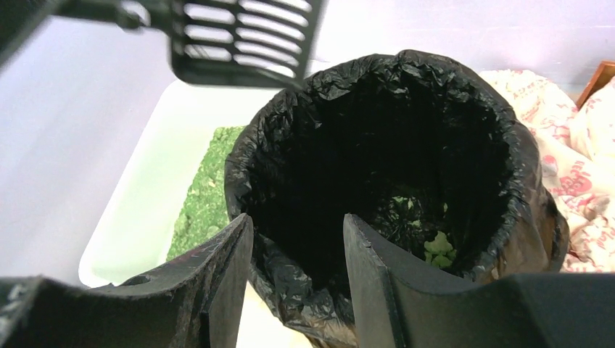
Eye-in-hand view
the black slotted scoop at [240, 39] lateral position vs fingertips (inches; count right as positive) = -2.0
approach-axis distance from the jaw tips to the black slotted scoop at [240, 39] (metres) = 0.173
